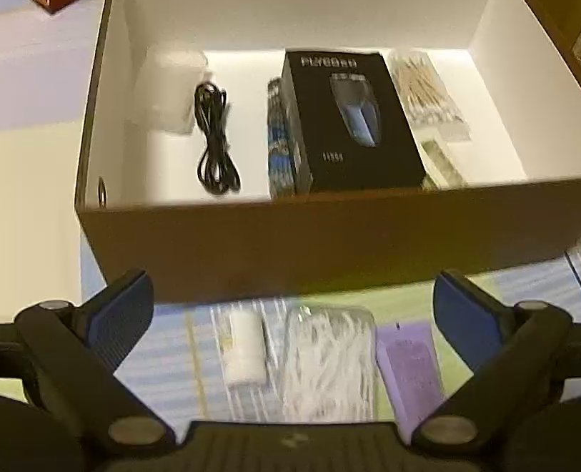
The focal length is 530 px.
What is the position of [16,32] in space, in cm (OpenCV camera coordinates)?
(-28.1, -19.6, 46.0)

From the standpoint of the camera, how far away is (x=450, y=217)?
292 mm

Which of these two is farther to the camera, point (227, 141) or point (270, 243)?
point (227, 141)

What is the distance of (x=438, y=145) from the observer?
1.348 feet

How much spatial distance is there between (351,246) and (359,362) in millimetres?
75

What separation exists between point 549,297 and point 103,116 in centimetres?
34.6

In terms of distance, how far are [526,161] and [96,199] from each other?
0.350 meters

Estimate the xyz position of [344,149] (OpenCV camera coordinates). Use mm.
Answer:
(35, -56, 342)

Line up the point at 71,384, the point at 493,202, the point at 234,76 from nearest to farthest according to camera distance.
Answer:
the point at 71,384 < the point at 493,202 < the point at 234,76

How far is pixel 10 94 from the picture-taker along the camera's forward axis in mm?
421

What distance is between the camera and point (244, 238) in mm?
280

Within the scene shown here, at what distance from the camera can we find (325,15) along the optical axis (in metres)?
0.444

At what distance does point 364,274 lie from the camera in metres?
0.345

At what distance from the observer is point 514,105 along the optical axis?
1.432 ft

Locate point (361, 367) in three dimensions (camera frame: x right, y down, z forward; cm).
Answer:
(4.3, 8.2, 32.1)

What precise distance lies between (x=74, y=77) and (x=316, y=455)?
457 mm

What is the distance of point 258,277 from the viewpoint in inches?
12.79

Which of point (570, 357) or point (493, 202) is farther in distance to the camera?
point (493, 202)

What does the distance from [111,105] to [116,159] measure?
0.122 ft

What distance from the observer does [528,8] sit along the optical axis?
387 millimetres

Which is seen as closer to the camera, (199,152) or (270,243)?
(270,243)

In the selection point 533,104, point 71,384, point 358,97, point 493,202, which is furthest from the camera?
point 533,104

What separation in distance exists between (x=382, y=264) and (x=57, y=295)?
0.717 feet
